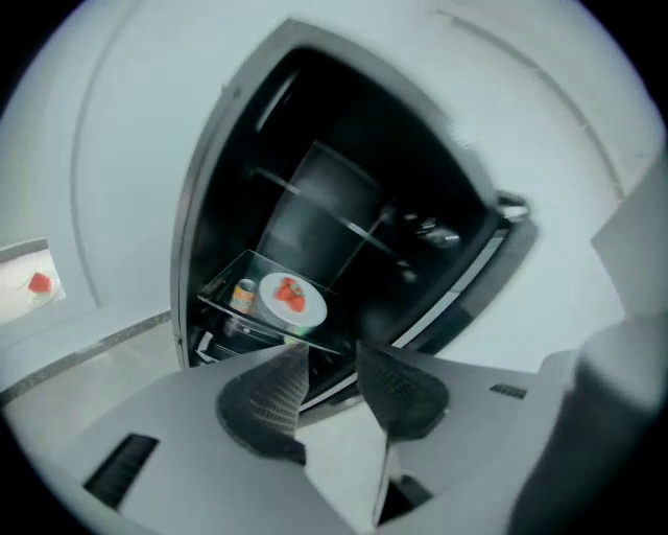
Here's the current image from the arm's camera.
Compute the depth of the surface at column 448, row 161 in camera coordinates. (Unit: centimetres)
Approx. 15.5 cm.

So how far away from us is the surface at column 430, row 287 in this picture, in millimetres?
Approx. 225 mm.

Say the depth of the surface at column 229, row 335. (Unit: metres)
Approx. 0.460 m.

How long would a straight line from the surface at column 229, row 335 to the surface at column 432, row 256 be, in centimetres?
Approx. 62.5 cm.

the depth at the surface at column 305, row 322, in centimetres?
Approx. 30.0 cm.

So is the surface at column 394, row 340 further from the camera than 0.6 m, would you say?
No.

